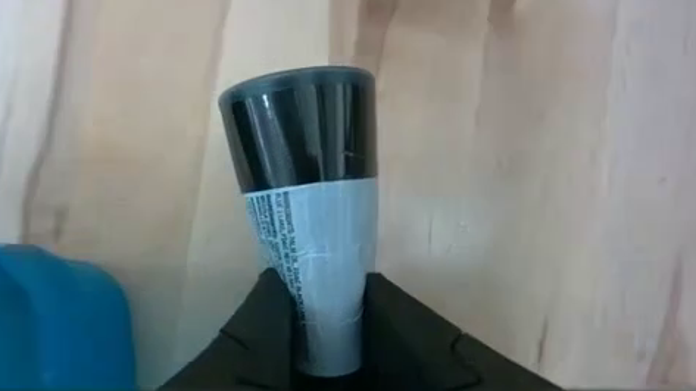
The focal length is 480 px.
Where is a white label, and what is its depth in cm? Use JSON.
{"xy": [312, 218], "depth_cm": 8.9}
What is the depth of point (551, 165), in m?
0.16
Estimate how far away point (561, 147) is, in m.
0.16
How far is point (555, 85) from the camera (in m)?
0.16
